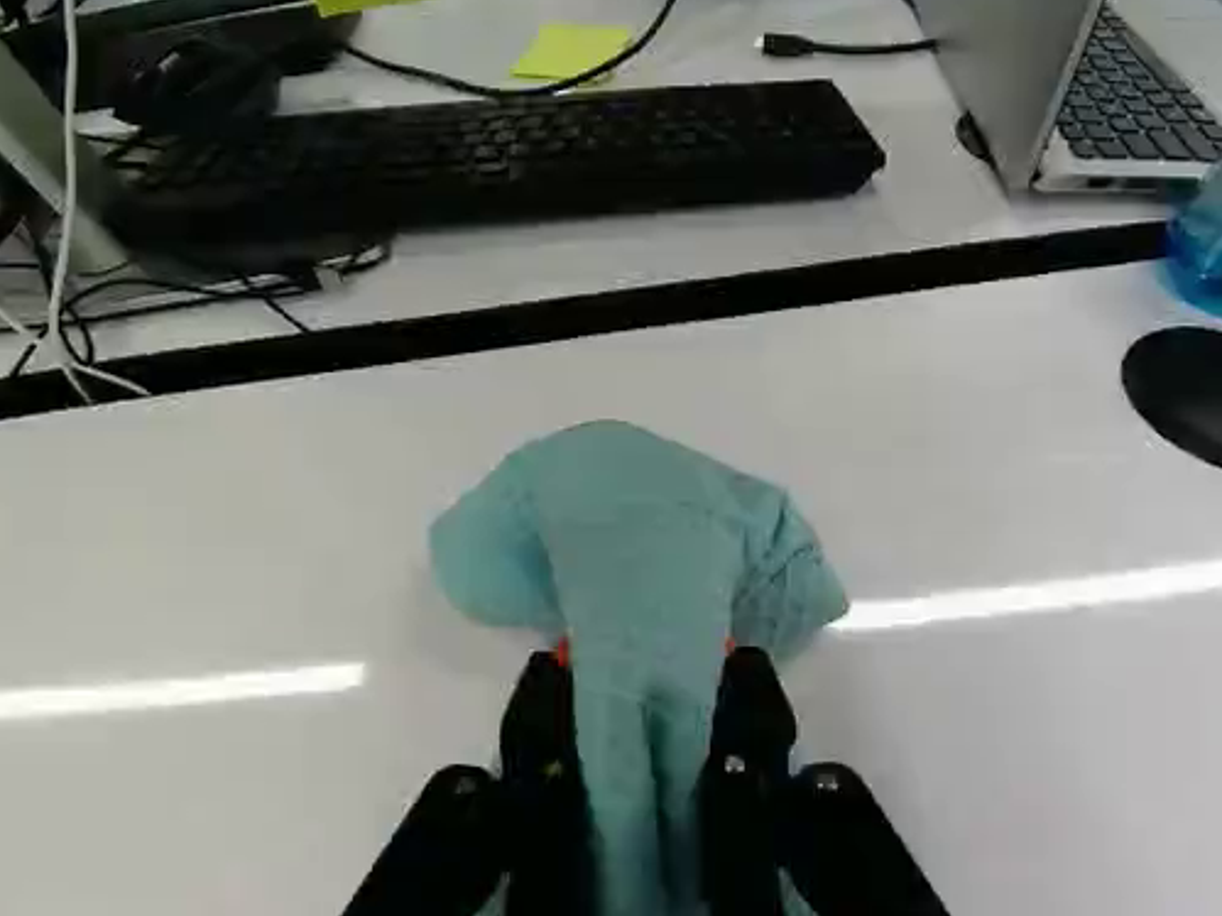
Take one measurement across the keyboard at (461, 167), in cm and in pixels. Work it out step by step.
Physical size ≈ 42.9 cm
Opposite edges: (114, 209), (861, 120)
Apparent size = √((861 - 114)² + (209 - 120)²) = 752 px
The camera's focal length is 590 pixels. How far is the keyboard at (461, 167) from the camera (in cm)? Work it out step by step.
Depth = focal length × physical size / apparent size = 590 × 42.9 / 752 = 33.7 cm
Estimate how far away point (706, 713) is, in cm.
12.9
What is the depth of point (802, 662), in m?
0.209
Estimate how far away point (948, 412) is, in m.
0.264
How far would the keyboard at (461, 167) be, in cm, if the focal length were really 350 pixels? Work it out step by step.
Depth = focal length × physical size / apparent size = 350 × 42.9 / 752 = 20.0 cm
